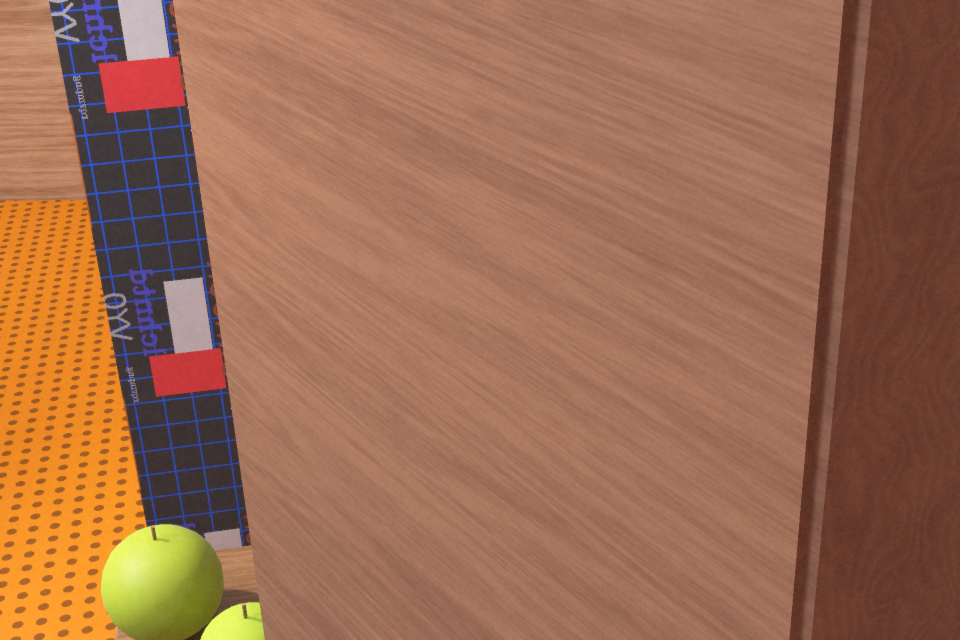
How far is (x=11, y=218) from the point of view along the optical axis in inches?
129.58

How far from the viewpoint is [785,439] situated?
0.38 metres

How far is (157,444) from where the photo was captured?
1.25 meters

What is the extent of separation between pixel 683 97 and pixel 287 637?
0.49 m

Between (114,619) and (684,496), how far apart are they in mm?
579

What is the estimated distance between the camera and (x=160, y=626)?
2.941 ft

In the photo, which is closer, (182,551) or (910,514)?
(910,514)

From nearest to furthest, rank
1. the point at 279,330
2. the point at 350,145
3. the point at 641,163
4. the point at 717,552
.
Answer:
the point at 641,163 < the point at 717,552 < the point at 350,145 < the point at 279,330

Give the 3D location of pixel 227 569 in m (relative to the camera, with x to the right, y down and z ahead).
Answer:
(-0.176, 0.174, 0.997)

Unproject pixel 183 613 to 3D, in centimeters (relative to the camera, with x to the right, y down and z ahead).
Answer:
(-18.6, 18.4, 89.8)

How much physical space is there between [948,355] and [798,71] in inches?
3.99

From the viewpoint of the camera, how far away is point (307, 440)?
2.173 feet

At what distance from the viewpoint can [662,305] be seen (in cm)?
40.6

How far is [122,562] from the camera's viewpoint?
90.2cm

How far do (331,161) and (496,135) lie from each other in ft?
0.39

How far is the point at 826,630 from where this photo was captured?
0.41 meters

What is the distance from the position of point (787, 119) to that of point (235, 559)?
2.427 ft

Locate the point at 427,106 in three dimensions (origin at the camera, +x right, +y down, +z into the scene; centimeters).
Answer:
(-1.8, -7.2, 48.0)

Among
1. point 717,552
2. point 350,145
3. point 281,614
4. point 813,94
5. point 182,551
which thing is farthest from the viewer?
point 182,551

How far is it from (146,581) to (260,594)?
13.3cm

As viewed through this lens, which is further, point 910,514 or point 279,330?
point 279,330

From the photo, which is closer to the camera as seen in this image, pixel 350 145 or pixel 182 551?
pixel 350 145

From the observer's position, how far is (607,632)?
0.49 metres
